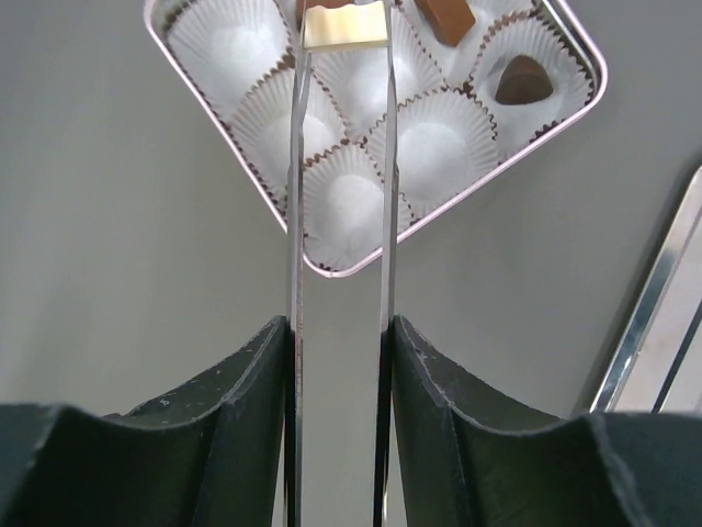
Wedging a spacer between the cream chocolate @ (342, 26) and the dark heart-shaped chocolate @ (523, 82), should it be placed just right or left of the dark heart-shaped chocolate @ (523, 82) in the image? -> Left
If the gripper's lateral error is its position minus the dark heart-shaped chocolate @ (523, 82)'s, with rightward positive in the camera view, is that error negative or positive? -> Negative
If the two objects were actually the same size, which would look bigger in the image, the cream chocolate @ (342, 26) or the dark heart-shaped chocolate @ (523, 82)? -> The cream chocolate
